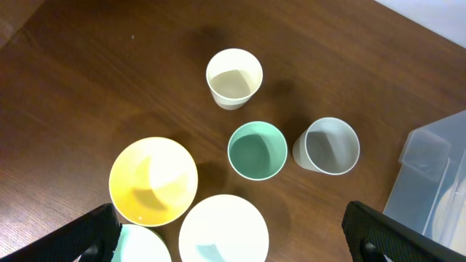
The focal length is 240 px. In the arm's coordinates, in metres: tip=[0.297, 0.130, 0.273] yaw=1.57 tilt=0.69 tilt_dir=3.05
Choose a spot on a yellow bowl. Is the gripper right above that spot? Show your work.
Yellow bowl: at (153, 181)
Spot straight below the gripper: (219, 194)
Offset right in the image ≈ -0.102 m
Offset up in the image ≈ 0.017 m
Image right, in the arm's axes = (cos(yaw), sin(yaw)) = (cos(1.57), sin(1.57)) = (0.001, 1.000)
Image up, in the arm's axes = (-sin(yaw), cos(yaw)) = (-1.000, 0.001)
Move = offset right × image right + offset up × image up = -0.102 × (0.001, 1.000) + 0.017 × (-1.000, 0.001) = (-0.017, -0.102) m
New position = tip + move = (0.297, 0.130) + (-0.017, -0.102) = (0.280, 0.028) m
Length of the move = √((-0.017)² + (-0.102)²) = 0.103 m
Lined up (within 0.02 m)? 0.103 ≥ 0.02, so no
